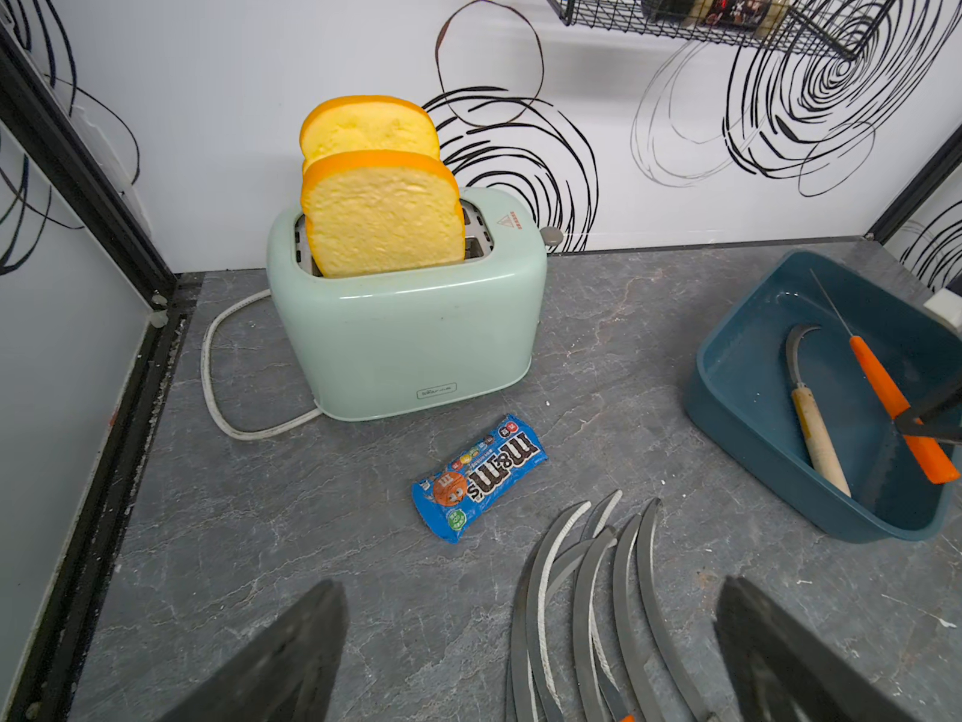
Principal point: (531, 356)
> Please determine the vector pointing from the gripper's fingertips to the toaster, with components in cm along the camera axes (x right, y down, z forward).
(-9.4, -6.9, 23.5)
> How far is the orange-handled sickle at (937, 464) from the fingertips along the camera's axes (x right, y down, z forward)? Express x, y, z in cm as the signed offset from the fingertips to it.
(35.4, 3.1, 25.5)
